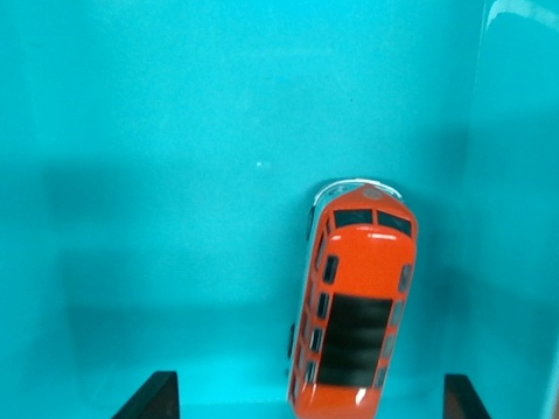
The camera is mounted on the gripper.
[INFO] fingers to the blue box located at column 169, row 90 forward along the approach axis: 6.1 cm
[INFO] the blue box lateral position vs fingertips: 7.1 cm to the left
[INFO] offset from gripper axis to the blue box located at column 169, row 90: 7.1 cm to the left, 11.4 cm up
